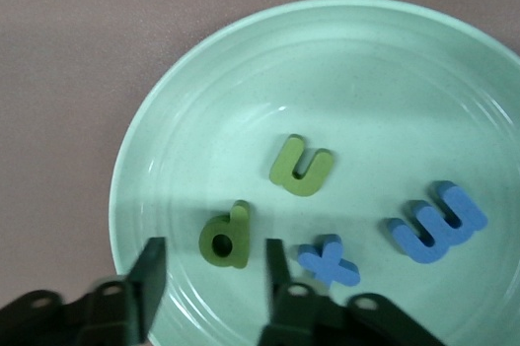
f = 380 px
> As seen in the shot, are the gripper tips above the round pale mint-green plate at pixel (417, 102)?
No.
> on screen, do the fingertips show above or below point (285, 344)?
The fingertips appear above point (285, 344) in the 2D image.
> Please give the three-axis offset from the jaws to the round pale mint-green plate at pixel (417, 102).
3.5 inches to the right, 2.9 inches up and 0.3 inches forward, gripper frame.
